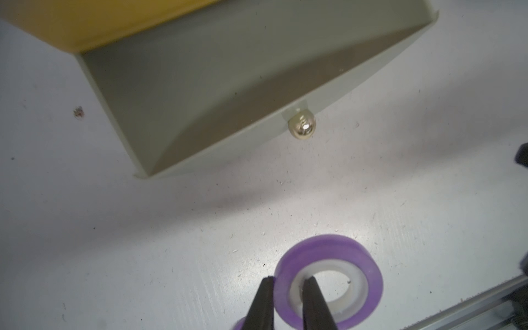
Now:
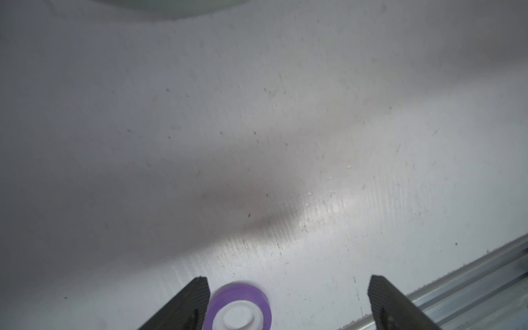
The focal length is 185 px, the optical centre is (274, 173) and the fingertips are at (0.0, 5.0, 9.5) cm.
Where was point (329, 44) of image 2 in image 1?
[320, 150]
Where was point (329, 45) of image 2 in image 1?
[320, 151]
